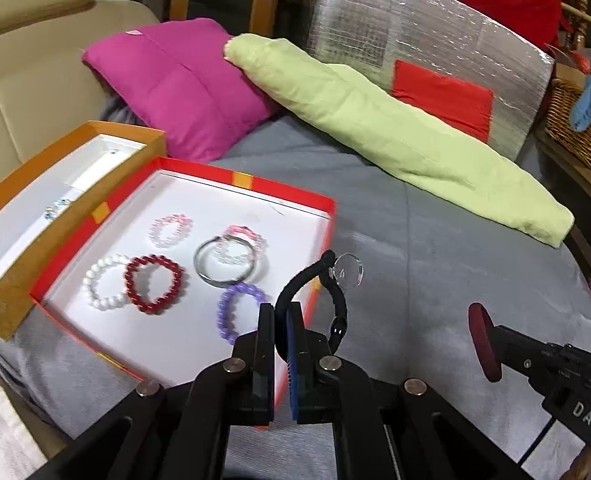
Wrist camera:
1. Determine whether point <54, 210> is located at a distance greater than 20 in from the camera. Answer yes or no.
No
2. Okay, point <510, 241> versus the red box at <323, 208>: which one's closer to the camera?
The red box at <323, 208>
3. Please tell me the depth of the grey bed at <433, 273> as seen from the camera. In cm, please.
33.3 cm
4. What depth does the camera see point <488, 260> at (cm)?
37.8 cm
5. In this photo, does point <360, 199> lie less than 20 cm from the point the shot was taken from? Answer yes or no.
No
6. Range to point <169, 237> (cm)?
29.1 cm
